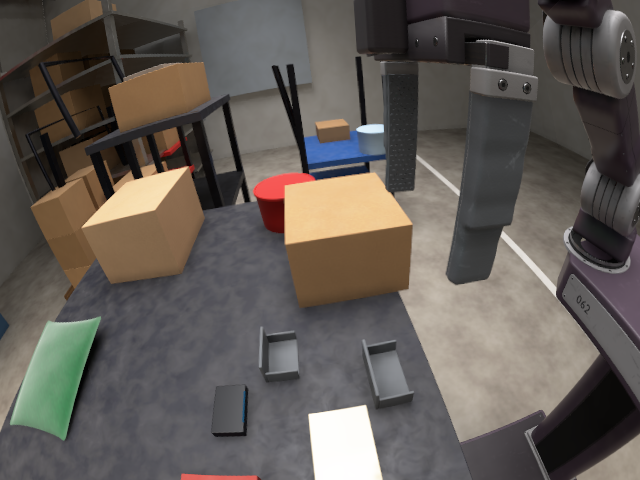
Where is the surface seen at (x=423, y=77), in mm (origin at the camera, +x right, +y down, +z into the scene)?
(1722, -2704, 4496)

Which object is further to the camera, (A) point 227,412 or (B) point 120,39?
(B) point 120,39

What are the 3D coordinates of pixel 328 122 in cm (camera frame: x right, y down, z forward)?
(8.1, -111.7, 281.4)

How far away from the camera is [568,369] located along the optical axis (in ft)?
3.83

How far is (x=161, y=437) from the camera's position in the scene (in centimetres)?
44.1

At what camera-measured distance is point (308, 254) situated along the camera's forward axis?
2.044ft

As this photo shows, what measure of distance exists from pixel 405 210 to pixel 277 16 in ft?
11.37

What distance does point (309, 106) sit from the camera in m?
4.64

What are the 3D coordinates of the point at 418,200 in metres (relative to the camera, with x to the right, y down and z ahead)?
(0.942, -0.378, 2.859)

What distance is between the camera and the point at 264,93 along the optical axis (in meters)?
4.44

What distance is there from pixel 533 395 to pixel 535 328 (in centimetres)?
45.3

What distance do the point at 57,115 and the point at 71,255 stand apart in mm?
1584

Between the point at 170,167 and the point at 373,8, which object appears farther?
the point at 170,167

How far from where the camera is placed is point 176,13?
11.555ft

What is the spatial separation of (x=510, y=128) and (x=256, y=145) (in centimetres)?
514.3

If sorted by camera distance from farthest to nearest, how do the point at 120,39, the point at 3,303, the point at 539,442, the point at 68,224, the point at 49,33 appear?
the point at 49,33 → the point at 120,39 → the point at 3,303 → the point at 68,224 → the point at 539,442

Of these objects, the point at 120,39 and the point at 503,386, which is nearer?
the point at 503,386

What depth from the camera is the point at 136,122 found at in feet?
3.73

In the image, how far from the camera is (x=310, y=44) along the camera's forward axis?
4092 millimetres

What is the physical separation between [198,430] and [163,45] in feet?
17.16

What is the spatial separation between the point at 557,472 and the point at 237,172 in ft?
7.17

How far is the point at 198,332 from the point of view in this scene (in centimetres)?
66.6

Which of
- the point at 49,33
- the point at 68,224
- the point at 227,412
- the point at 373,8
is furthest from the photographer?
the point at 49,33
